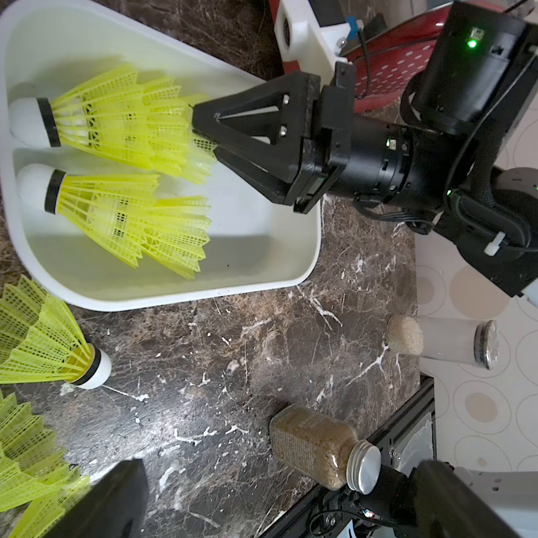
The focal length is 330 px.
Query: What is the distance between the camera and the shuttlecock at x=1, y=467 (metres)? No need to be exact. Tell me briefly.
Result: Approximately 0.16 metres.
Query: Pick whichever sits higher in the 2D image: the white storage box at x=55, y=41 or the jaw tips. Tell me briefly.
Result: In the 2D image, the white storage box at x=55, y=41 appears higher than the jaw tips.
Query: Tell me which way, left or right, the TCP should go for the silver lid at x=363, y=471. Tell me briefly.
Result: Confirmed: right.
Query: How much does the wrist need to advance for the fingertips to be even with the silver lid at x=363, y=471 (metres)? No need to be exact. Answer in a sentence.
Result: That'd be 0.14 metres.
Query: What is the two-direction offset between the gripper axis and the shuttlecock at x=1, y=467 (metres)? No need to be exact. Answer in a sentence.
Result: The in-plane displacement from the gripper axis to the shuttlecock at x=1, y=467 amounts to 0.14 metres to the left and 0.06 metres down.
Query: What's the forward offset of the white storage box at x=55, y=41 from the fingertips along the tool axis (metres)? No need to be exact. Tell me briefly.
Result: Roughly 0.16 metres.
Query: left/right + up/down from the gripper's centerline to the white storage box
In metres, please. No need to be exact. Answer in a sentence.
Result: The move is 0.13 metres to the left and 0.12 metres up.
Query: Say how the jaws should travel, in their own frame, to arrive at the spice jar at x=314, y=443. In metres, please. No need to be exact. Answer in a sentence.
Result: In the end effector's own frame, reaching the spice jar at x=314, y=443 takes a move of 0.04 metres to the right, 0.19 metres down and 0.16 metres forward.
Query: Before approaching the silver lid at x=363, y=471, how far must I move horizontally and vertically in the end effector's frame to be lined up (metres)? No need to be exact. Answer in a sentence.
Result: To line the gripper up with the silver lid at x=363, y=471 in its own frame, it should move 0.08 metres to the right and 0.19 metres down.
